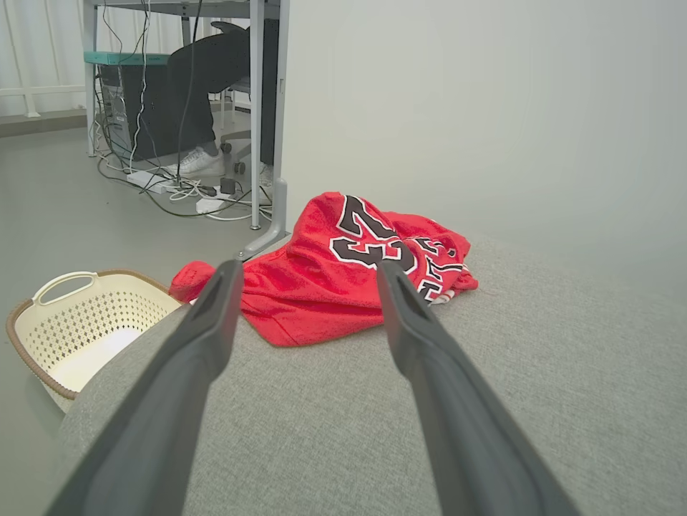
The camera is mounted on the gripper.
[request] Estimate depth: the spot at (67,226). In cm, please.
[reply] 121.3 centimeters.
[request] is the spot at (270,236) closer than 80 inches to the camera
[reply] Yes.
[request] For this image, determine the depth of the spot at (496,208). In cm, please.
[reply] 77.6 centimeters.
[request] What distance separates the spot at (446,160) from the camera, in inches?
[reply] 30.9 inches.
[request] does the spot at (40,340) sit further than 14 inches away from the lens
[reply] Yes.
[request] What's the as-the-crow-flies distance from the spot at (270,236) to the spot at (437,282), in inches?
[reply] 32.5 inches.
